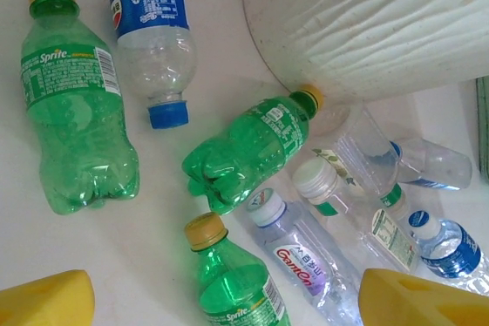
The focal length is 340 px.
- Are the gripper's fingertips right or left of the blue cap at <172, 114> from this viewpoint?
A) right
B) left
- A) right
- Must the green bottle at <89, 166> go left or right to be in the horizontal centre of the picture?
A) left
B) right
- B) right
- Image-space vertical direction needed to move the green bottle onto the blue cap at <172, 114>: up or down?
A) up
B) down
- A) up
